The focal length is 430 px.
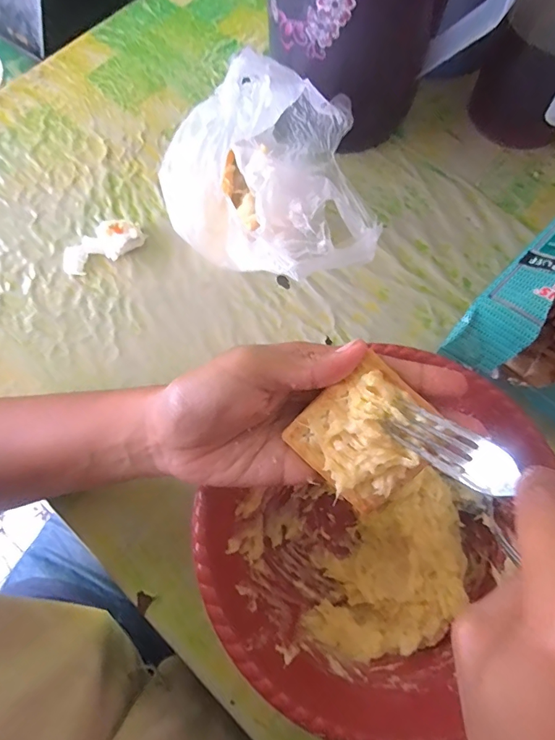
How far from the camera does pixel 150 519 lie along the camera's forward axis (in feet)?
1.02

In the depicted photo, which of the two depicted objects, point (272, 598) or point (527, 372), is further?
point (527, 372)

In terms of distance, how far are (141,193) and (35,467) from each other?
0.904 feet

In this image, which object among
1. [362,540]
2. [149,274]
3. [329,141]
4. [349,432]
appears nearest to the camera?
[349,432]

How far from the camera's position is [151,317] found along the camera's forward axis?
14.51 inches

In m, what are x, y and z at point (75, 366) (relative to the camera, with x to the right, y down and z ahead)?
(-0.166, -0.003, 0.353)

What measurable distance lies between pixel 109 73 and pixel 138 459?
44.7cm

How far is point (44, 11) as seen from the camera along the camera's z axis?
495mm

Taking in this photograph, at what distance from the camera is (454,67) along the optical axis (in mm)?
431

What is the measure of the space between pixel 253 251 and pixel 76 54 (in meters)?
0.38

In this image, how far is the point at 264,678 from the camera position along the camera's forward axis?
220mm

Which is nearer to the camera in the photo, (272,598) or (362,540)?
(272,598)

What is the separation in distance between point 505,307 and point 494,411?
0.07 meters

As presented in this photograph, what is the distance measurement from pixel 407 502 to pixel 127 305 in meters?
0.28

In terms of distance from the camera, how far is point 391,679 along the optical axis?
245 millimetres

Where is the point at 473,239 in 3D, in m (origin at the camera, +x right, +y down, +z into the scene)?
(0.178, -0.118, 0.391)

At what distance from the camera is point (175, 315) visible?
14.56 inches

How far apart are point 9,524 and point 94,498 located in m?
0.93

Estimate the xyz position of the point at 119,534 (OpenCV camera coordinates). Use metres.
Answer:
(-0.112, 0.117, 0.306)

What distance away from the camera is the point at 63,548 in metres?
0.47

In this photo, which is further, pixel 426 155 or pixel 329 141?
pixel 426 155

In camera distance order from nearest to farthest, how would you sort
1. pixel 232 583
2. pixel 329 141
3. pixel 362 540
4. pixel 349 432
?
pixel 349 432 < pixel 232 583 < pixel 362 540 < pixel 329 141

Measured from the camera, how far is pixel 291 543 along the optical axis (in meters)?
0.30
